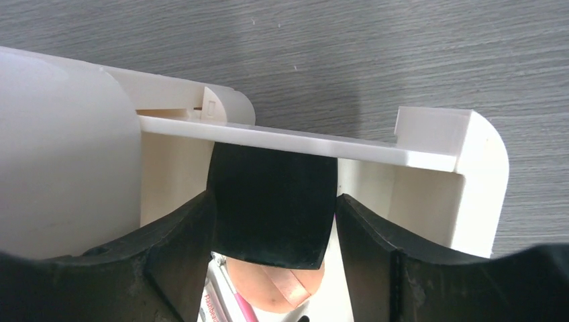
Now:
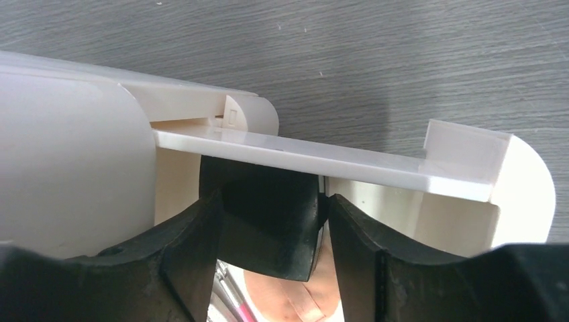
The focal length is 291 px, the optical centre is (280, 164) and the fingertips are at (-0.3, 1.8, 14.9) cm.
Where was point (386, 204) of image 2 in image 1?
[362, 187]
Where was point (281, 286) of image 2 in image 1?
[266, 272]
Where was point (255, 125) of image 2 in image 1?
[233, 116]
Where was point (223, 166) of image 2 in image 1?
[213, 155]
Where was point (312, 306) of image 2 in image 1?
[298, 288]
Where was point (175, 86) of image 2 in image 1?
[153, 76]
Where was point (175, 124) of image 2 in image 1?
[156, 113]
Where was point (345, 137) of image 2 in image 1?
[320, 129]
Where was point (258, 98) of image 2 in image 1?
[234, 91]
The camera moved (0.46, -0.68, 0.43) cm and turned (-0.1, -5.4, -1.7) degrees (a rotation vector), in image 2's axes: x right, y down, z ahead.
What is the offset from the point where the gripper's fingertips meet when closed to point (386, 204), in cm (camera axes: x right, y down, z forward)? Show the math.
In image 1: (362, 187)
Lens distortion: small, but the shift is too small to rely on once the turn is undone
Depth: about 15.9 cm
Right of the camera = (x - centre x) * depth / focal length = (386 - 280) * 15.9 / 291 = 5.8 cm
Down from the camera = (y - centre y) * depth / focal length = (204 - 164) * 15.9 / 291 = 2.2 cm
Offset = (right, down, depth) - fingertips = (5.8, 2.2, 15.9) - (-0.3, 1.8, 14.9) = (6.1, 0.4, 1.0) cm
Would closing now pinch that exact spot? no
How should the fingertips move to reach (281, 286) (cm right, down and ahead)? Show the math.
In image 1: (266, 272)
Lens distortion: small
Corrected for the turn = (266, 272) rotated by (0.1, 5.4, 1.7) degrees = (290, 271)
Shift in y = 271 - 286 = -15 px
Pixels from centre = 271 - 164 = 107 px
Depth = (focal length * move down - pixels from centre * move ahead) / shift = (291 * (-0.68) - 107 * 0.43) / (-15) = (-197.88 - 46.01) / (-15) = -243.89 / (-15) = 16.3 cm
Right of the camera = (x - centre x) * depth / focal length = (281 - 280) * 16.3 / 291 = 0.1 cm
Down from the camera = (y - centre y) * depth / focal length = (286 - 164) * 16.3 / 291 = 6.8 cm
Offset = (right, down, depth) - fingertips = (0.1, 6.8, 16.3) - (-0.3, 1.8, 14.9) = (0.4, 5.0, 1.4) cm
Would closing now pinch that exact spot? no
